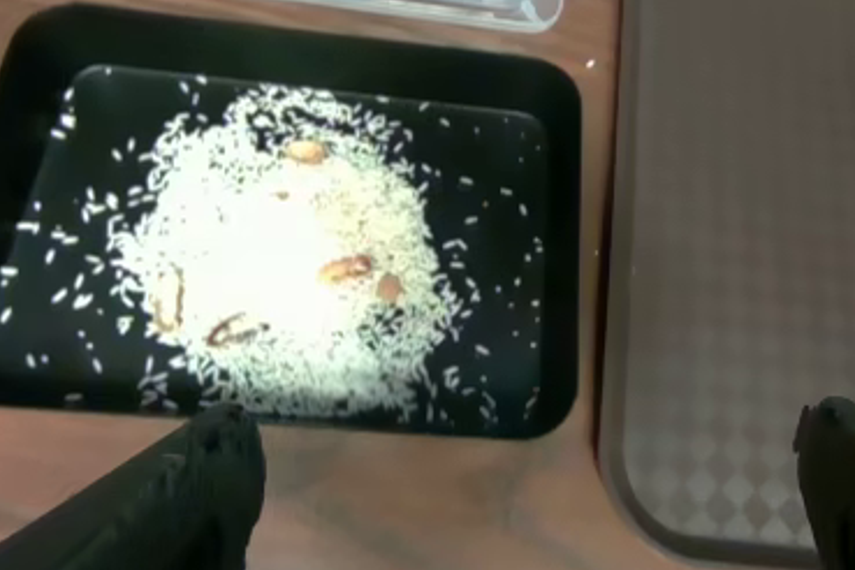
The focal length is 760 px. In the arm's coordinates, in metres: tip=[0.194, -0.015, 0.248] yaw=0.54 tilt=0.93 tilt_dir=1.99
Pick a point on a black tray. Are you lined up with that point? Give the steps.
Black tray: pixel (543, 151)
Spot straight below the gripper: (419, 514)
Gap right in the picture ≈ 0.053 m
Gap up in the picture ≈ 0.180 m
Picture right, in the arm's axes = (cos(yaw), sin(yaw)) = (cos(0.54), sin(0.54)) = (0.858, 0.514)
Picture up, in the arm's axes = (-sin(yaw), cos(yaw)) = (-0.514, 0.858)
Move = gap right · picture right + gap up · picture up = 0.053 · (0.858, 0.514) + 0.180 · (-0.514, 0.858) = (-0.047, 0.182) m
Goal = tip + move = (0.194, -0.015) + (-0.047, 0.182) = (0.147, 0.167) m
Distance to move = √((-0.047)² + 0.182²) = 0.188 m
Lined up (within 0.02 m)? 0.188 ≥ 0.02, so no
